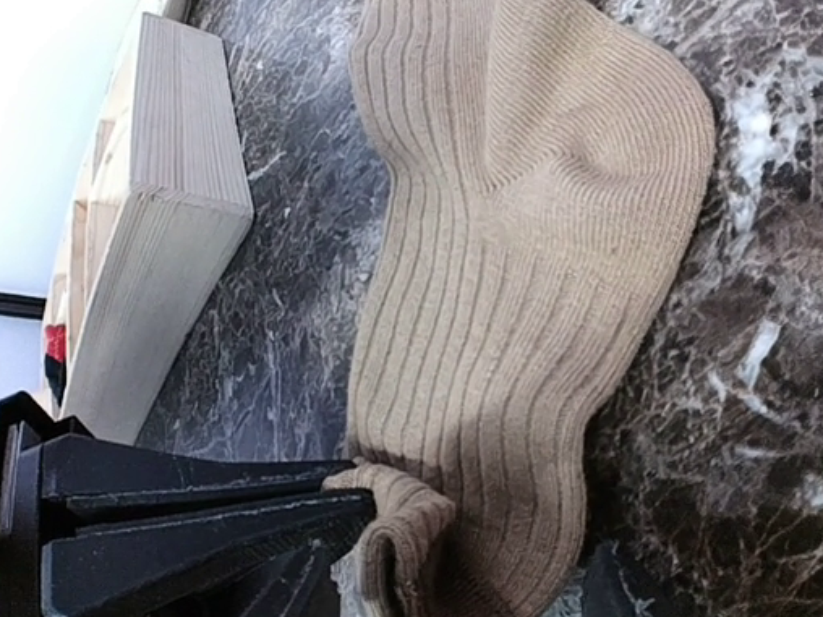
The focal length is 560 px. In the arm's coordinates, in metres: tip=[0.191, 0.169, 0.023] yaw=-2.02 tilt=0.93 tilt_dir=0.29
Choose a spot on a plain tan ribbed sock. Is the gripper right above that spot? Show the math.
Plain tan ribbed sock: pixel (545, 140)
Going straight down, the gripper lands at: (465, 582)
Gap right in the image ≈ 0.012 m
Gap up in the image ≈ 0.087 m
Image right, in the arm's axes = (cos(yaw), sin(yaw)) = (cos(-2.02), sin(-2.02)) = (-0.434, -0.901)
Image up, in the arm's axes = (-sin(yaw), cos(yaw)) = (0.901, -0.434)
Move = gap right · image right + gap up · image up = 0.012 · (-0.434, -0.901) + 0.087 · (0.901, -0.434) = (0.073, -0.049) m
New position = tip + move = (0.191, 0.169) + (0.073, -0.049) = (0.264, 0.120) m
Distance to move = √(0.073² + (-0.049)²) = 0.088 m
Lined up (within 0.02 m)? 0.088 ≥ 0.02, so no
